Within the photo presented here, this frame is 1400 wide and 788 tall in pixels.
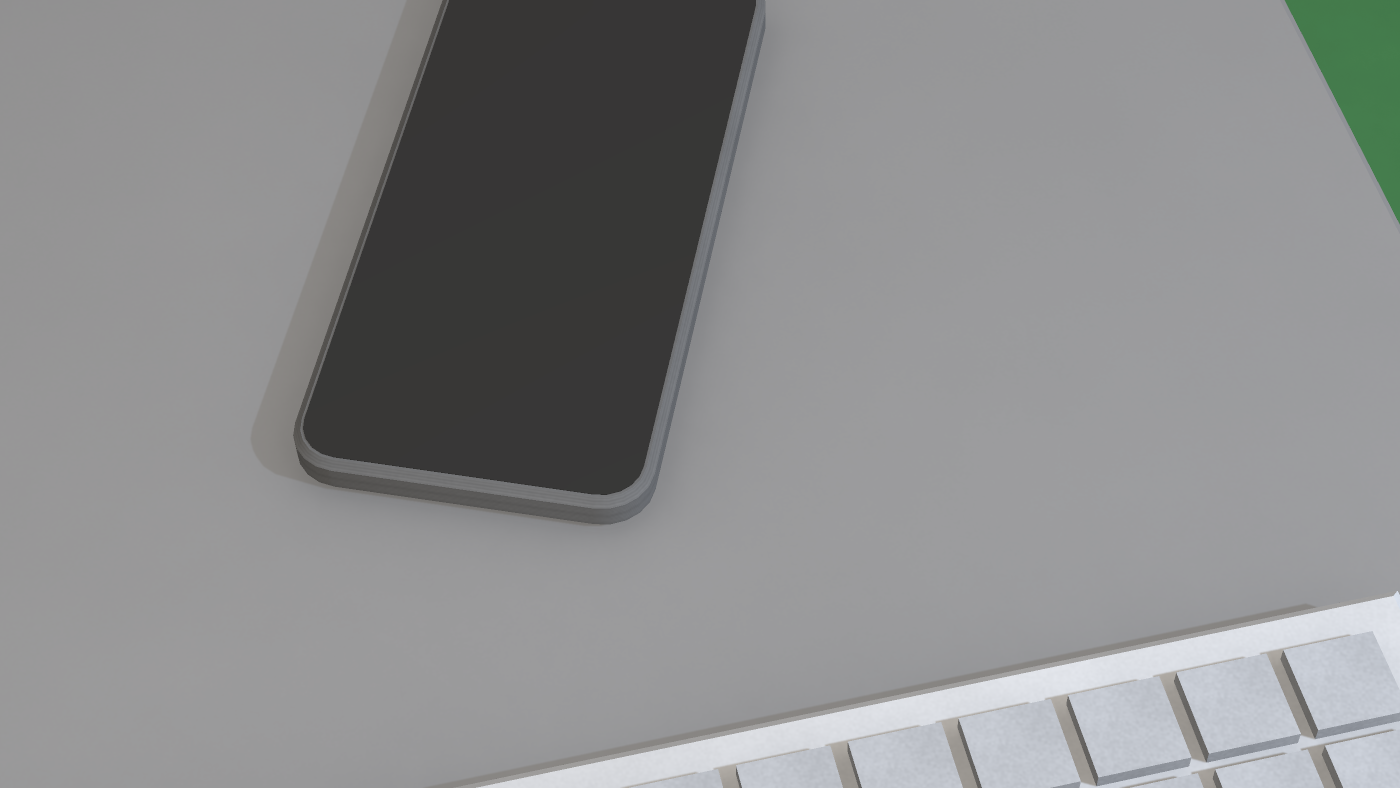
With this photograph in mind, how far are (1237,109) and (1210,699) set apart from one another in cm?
15.5

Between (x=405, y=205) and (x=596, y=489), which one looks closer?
(x=596, y=489)

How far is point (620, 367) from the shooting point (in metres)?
0.486

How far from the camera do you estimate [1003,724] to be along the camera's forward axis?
42.8 centimetres

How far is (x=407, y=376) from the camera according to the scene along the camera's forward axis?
486 millimetres

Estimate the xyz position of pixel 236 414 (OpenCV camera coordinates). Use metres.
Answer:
(-0.088, 0.004, 0.491)

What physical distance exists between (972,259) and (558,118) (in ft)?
0.292

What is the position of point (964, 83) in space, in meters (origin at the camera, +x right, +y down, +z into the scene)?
(0.055, -0.065, 0.542)

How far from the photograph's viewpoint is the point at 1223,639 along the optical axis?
0.441 m

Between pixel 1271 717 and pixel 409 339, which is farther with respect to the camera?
pixel 409 339

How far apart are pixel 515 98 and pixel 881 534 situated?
12.5cm

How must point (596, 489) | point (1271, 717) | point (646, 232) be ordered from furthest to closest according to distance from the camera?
point (646, 232), point (596, 489), point (1271, 717)

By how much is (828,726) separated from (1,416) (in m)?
0.173

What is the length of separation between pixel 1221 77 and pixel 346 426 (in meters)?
0.199

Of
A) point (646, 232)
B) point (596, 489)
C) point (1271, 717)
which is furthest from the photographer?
point (646, 232)

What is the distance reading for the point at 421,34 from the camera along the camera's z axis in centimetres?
55.3

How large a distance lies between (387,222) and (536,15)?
0.209ft

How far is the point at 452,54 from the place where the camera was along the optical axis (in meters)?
0.538

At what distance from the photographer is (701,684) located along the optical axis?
1.488 feet

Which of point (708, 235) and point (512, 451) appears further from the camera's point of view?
point (708, 235)

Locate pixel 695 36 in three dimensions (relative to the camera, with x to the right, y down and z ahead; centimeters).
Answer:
(-0.1, -7.5, 54.0)

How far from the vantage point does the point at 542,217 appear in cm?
51.0

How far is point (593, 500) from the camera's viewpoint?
469 mm
